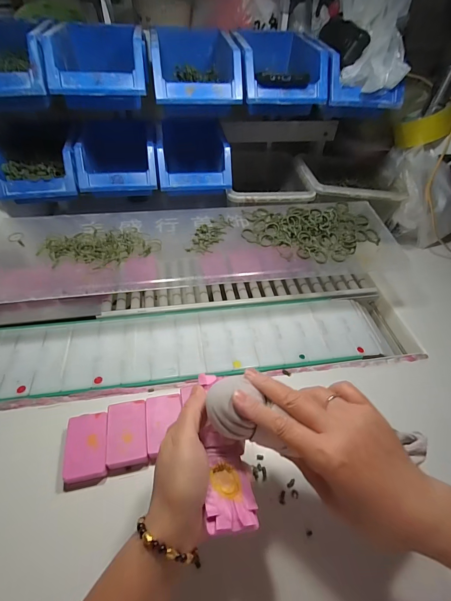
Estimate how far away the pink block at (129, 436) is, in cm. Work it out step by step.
Edges: (123, 402), (127, 468)
Actual size ≈ 7.9 cm
Size in the image = √((127 − 123)² + (468 − 402)²) = 66 px
Focal length ≈ 310 px
Depth = focal length × actual size ÷ size in the image = 310 × 7.9 ÷ 66 = 37.1 cm
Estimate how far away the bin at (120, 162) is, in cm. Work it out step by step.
Edges: (74, 157), (155, 157)
Actual size ≈ 14.6 cm
Size in the image = 155 − 74 = 81 px
Depth = focal length × actual size ÷ size in the image = 310 × 14.6 ÷ 81 = 55.9 cm
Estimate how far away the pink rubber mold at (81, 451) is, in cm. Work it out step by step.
Edges: (84, 414), (84, 487)
Actual size ≈ 8.2 cm
Size in the image = 487 − 414 = 73 px
Depth = focal length × actual size ÷ size in the image = 310 × 8.2 ÷ 73 = 34.8 cm
